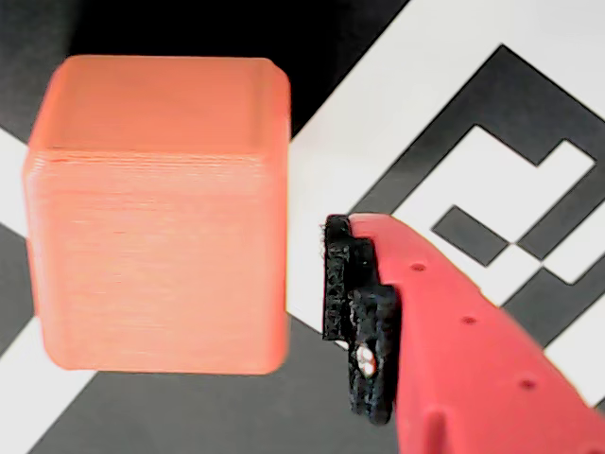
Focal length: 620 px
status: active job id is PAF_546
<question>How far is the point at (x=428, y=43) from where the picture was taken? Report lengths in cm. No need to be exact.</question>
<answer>11</answer>
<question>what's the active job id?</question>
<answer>the active job id is PAF_546.</answer>
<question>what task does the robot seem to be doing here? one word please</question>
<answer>grasping</answer>
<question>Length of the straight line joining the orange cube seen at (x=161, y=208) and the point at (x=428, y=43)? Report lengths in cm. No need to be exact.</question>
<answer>6</answer>
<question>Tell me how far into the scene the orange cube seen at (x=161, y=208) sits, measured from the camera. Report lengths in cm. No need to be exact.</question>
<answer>9</answer>
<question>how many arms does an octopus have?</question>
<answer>an octopus has eight arms.</answer>
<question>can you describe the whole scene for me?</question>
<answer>an orange cube with rounded edges sits on the left, on a surface with a bold black and white pattern. a red gripper with black, textured tips reaches in from the lower right, right beside the cube. part of the pattern on the right looks like a square printed marker.</answer>
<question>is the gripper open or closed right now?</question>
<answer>looks closed, or nearly so</answer>
